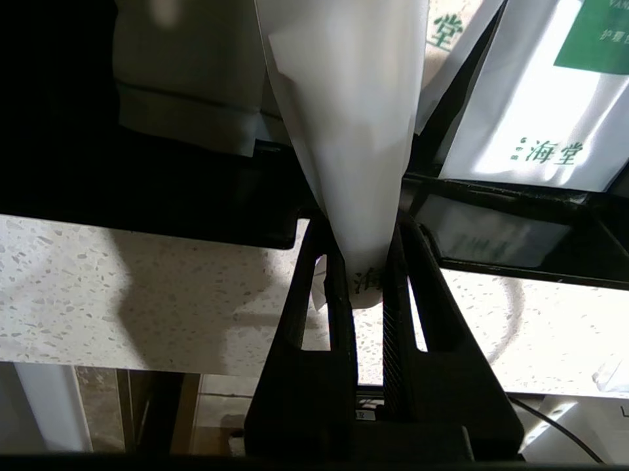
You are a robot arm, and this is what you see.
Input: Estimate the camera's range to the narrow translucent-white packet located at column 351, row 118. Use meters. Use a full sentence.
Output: From the viewpoint of this photo, the narrow translucent-white packet located at column 351, row 118 is 0.088 meters away.
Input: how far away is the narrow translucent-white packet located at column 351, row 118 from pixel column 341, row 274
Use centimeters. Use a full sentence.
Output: From pixel column 341, row 274 to the narrow translucent-white packet located at column 351, row 118 it is 4.1 centimeters.
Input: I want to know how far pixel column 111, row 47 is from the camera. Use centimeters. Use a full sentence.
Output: From where the picture was taken, pixel column 111, row 47 is about 11.8 centimeters away.
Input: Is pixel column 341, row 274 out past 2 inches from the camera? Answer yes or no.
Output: yes
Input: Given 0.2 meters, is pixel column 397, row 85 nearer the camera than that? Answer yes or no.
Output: yes
